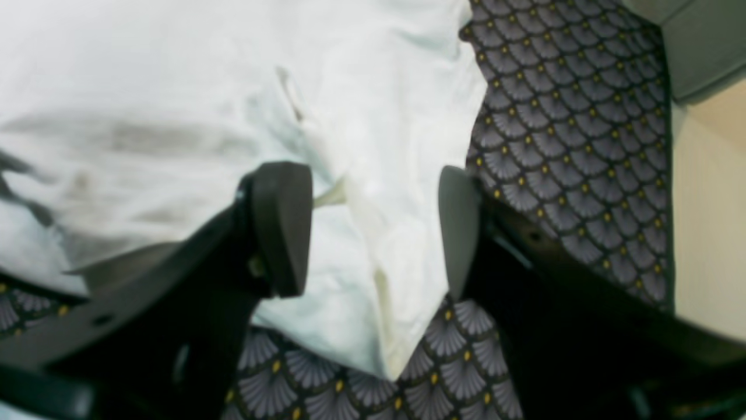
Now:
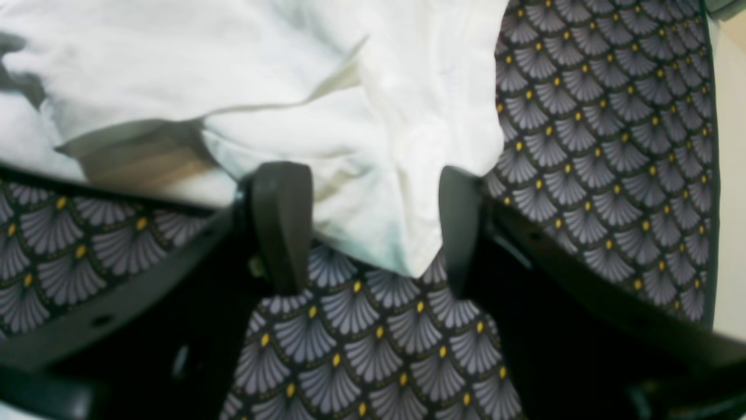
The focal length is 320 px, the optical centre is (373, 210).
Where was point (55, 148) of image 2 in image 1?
[62, 271]
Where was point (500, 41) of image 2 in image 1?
[472, 146]
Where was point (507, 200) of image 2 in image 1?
hidden
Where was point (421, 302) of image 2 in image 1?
[398, 399]
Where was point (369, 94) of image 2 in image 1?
[353, 210]
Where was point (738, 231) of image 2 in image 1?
[687, 315]
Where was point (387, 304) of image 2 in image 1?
[367, 403]
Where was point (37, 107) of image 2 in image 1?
[44, 226]
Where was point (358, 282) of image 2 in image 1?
[340, 381]
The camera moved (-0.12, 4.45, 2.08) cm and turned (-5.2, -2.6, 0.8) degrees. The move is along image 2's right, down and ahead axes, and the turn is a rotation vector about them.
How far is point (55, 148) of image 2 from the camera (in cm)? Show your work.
In image 1: (62, 271)
Lens distortion: small
With the camera's turn undone = (62, 271) rotated by (5.2, 2.6, -0.8) degrees = (93, 243)
Parallax in y = 243 - 148 = 95 px
Pixels from centre = 243 - 210 = 33 px
Depth = (focal length · move down - pixels from centre · move ahead) / parallax = (320 · 4.45 - 33 · 2.08) / 95 = (1424 - 68.64) / 95 = 1355.36 / 95 = 14.3 cm
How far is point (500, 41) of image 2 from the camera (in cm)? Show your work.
In image 1: (472, 146)
Lens distortion: small
With the camera's turn undone = (472, 146) rotated by (5.2, 2.6, -0.8) degrees = (490, 112)
Parallax in y = 112 - 41 = 71 px
Pixels from centre = 112 - 210 = -98 px
Depth = (focal length · move down - pixels from centre · move ahead) / parallax = (320 · 4.45 - (-98) · 2.08) / 71 = (1424 - (-203.84)) / 71 = 1627.84 / 71 = 22.9 cm
